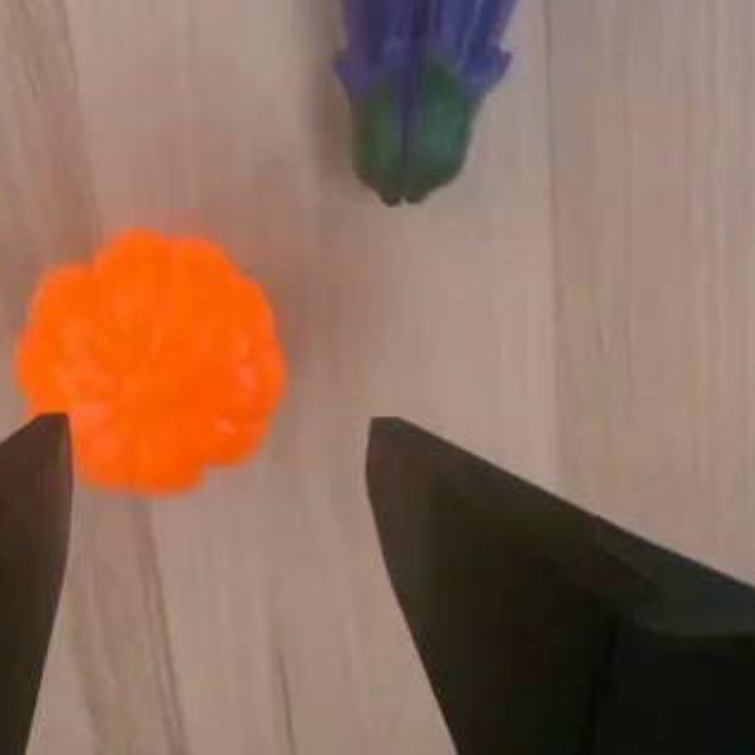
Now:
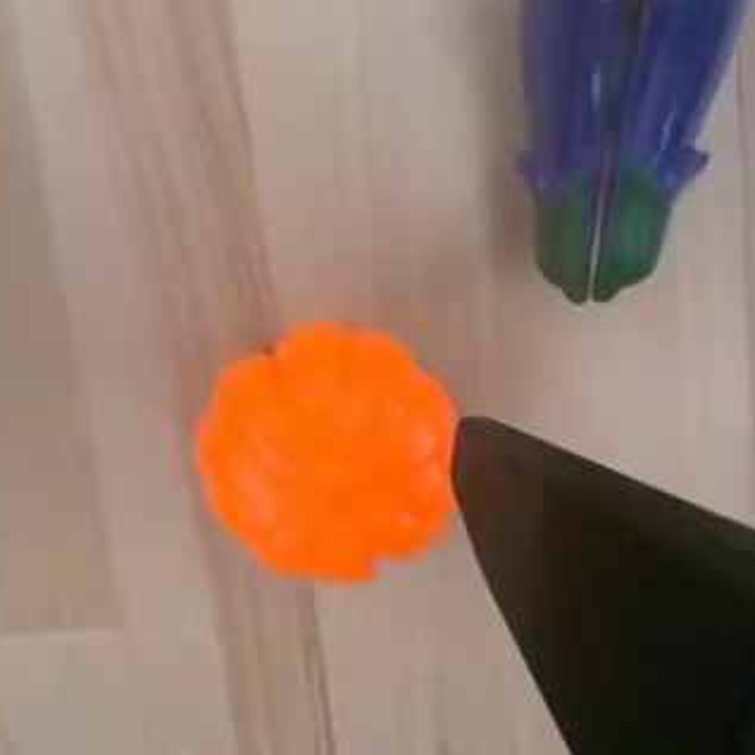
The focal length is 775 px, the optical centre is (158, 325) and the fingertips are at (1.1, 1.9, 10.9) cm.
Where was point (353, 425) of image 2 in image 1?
[170, 332]
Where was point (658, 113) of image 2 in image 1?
[463, 10]
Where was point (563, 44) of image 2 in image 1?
out of view
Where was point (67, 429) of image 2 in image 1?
out of view
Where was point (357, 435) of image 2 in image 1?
[174, 342]
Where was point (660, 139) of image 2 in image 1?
[466, 37]
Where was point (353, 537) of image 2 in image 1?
[173, 444]
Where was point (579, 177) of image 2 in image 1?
[388, 73]
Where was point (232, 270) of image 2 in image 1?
[52, 175]
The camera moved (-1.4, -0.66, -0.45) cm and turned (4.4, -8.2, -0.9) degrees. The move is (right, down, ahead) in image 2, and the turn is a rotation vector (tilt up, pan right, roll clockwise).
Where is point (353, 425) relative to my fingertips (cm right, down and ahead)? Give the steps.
Same point in image 1: (170, 332)
Lens distortion: small
With the camera's turn undone = (170, 332) rotated by (-4.4, 8.2, 0.9) degrees = (282, 393)
Shift in x = 282 − 353 = -71 px
Pixels from centre = 282 − 158 = 124 px
Depth = (focal length × move right − pixels from centre × move ahead) ÷ shift = (775 × (-1.4) − 124 × (-0.45)) ÷ (-71) = (-1085 − (-55.8)) ÷ (-71) = -1029.2 ÷ (-71) = 14.5 cm
Right of the camera = (x − centre x) × depth ÷ focal length = (353 − 158) × 14.5 ÷ 775 = 3.6 cm
Down from the camera = (y − centre y) × depth ÷ focal length = (425 − 325) × 14.5 ÷ 775 = 1.9 cm
From the fingertips = (right, down, depth) − fingertips = (3.6, 1.9, 14.5) − (1.1, 1.9, 10.9) = (2.5, 0.0, 3.6) cm
Between the fingers? no
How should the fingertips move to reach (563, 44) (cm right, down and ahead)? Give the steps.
Same point in image 1: out of view, so can't triangulate
Estimated depth ≈ 12.8 cm
Right of the camera = (x − centre x) × depth ÷ focal length = (563 − 158) × 12.8 ÷ 775 = 6.7 cm
Down from the camera = (y − centre y) × depth ÷ focal length = (44 − 325) × 12.8 ÷ 775 = -4.6 cm
From the fingertips = (right, down, depth) − fingertips = (6.7, -4.6, 12.8) − (1.1, 1.9, 10.9) = (5.6, -6.5, 1.9) cm
Between the fingers? no
